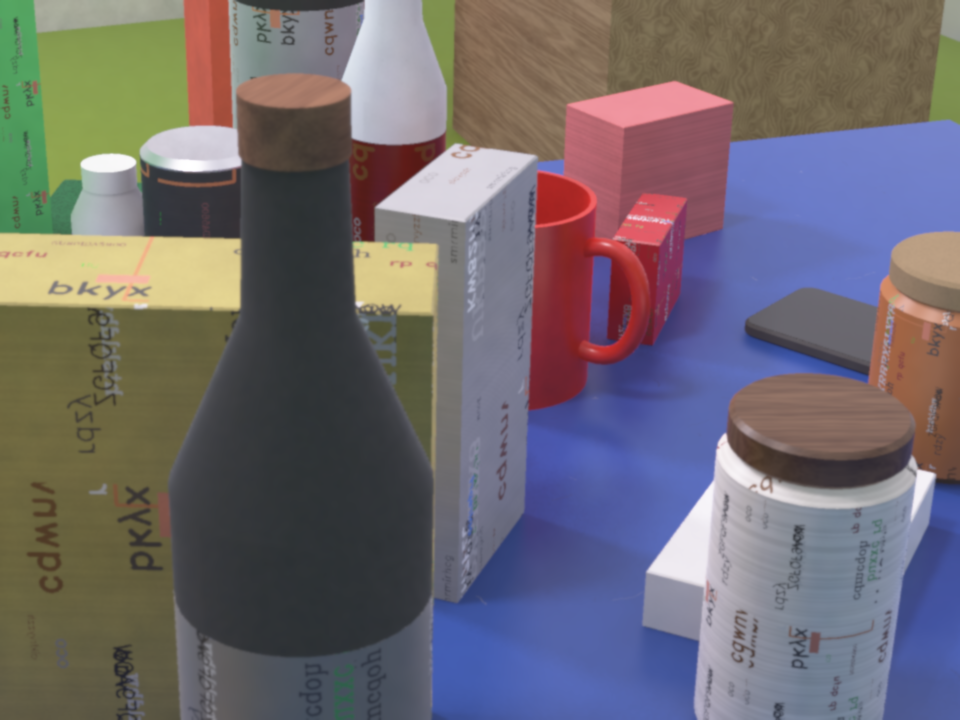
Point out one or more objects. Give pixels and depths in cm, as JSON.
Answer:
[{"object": "jar", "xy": [805, 551], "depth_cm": 66.1}, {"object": "bottle", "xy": [301, 458], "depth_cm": 49.5}]

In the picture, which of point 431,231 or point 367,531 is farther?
point 431,231

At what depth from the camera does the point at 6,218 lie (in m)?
1.00

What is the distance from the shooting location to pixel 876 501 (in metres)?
0.66

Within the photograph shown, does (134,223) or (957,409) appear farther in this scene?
(134,223)

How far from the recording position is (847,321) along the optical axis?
1.08 meters

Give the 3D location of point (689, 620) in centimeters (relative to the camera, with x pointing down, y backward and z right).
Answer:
(11.1, -78.6, 8.9)

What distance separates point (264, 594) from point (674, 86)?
0.78 metres

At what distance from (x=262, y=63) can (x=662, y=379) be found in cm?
32.2

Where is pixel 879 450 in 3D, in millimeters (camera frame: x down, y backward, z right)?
(32, -651, 141)

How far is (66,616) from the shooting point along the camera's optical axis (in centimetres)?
64.9

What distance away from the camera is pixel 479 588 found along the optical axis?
822 mm

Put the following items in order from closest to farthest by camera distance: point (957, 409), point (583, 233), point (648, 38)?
point (957, 409), point (583, 233), point (648, 38)

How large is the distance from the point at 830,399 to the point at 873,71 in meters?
2.33

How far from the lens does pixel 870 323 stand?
1074mm

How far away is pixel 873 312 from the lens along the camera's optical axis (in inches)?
42.86

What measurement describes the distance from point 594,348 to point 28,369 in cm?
43.3

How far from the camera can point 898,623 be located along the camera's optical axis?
80.5cm
